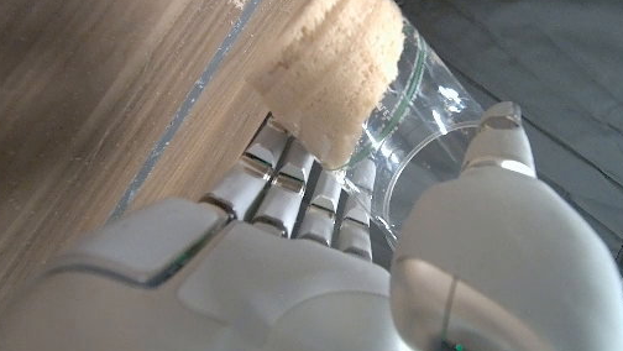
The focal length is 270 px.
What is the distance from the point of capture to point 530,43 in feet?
1.817

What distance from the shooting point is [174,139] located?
0.294 metres

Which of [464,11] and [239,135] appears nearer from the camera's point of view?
[239,135]

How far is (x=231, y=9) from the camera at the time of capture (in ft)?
0.841

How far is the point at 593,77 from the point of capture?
55.0 cm

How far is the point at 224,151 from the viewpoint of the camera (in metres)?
0.442

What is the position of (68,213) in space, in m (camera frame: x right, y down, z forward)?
(-0.172, 0.025, 0.223)

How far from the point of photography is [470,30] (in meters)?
0.558

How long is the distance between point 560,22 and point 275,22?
25.73 inches

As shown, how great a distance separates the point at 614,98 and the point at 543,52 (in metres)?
0.204

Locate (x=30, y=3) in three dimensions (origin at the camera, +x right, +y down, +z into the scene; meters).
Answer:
(-0.117, -0.067, 0.133)

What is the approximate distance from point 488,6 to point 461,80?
0.165 meters

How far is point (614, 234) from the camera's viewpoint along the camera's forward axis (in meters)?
0.552

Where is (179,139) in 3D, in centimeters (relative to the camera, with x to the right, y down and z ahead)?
(-13.2, -3.5, 30.2)

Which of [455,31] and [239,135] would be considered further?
[455,31]

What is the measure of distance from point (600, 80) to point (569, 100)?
9.0 centimetres

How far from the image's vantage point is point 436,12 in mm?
560

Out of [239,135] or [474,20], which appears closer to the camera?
[239,135]

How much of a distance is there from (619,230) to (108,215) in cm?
94.4

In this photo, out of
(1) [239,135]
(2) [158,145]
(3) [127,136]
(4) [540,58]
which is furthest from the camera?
(4) [540,58]

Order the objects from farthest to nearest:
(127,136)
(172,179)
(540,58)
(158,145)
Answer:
(540,58) → (172,179) → (158,145) → (127,136)

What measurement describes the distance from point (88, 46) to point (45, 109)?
0.038m

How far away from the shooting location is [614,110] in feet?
1.803
